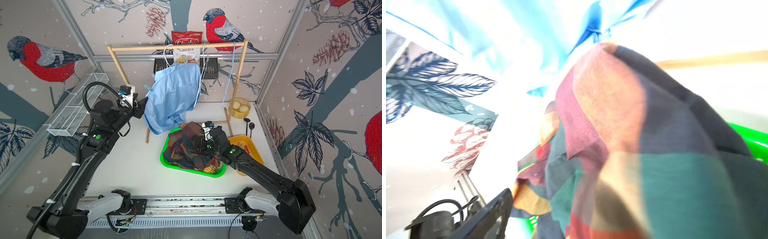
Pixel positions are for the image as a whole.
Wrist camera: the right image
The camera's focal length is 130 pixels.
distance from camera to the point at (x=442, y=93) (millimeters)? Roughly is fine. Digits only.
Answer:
516
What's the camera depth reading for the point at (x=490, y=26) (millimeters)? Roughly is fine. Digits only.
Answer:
207
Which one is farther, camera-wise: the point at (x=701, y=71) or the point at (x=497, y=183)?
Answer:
point at (x=497, y=183)
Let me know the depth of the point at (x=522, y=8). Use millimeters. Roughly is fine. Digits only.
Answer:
216
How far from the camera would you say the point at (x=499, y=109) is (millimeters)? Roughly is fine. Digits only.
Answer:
680
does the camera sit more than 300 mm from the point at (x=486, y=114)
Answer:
yes
